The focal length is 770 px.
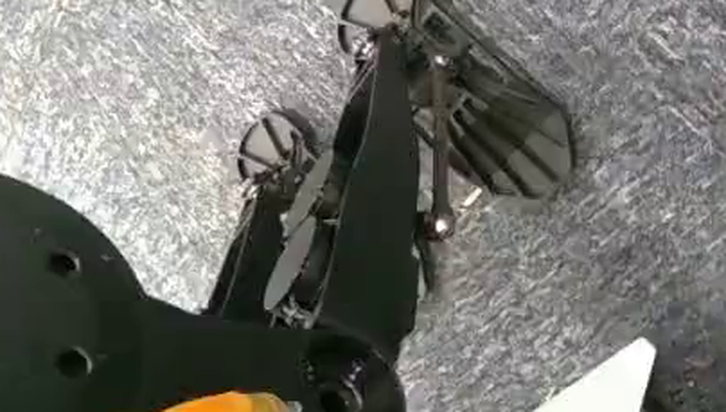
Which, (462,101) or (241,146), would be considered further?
(241,146)

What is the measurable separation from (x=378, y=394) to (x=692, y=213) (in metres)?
0.37

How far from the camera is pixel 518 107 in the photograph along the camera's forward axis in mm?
631

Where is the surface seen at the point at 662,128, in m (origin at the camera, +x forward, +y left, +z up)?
(0.601, -0.227, 0.060)

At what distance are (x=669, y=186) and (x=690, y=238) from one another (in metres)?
0.04

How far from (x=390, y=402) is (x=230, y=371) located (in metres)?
0.08

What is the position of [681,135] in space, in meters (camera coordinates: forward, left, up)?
(0.597, -0.240, 0.054)

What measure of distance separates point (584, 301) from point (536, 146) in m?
0.14

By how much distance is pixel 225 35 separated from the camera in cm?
77.4

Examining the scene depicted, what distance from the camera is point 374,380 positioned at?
349 millimetres

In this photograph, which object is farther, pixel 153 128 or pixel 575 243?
pixel 153 128

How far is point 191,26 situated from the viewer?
0.79 meters

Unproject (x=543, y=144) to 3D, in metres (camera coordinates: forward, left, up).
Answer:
(0.635, -0.145, 0.051)

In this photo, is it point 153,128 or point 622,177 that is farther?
point 153,128

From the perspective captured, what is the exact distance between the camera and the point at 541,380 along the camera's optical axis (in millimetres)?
734

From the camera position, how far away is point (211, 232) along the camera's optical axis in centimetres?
88.7

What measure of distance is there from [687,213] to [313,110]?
34.4cm

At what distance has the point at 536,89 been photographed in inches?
24.73

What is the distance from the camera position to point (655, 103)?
59.8 centimetres

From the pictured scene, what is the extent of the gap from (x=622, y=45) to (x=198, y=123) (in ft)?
1.48

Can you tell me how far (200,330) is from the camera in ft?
0.99
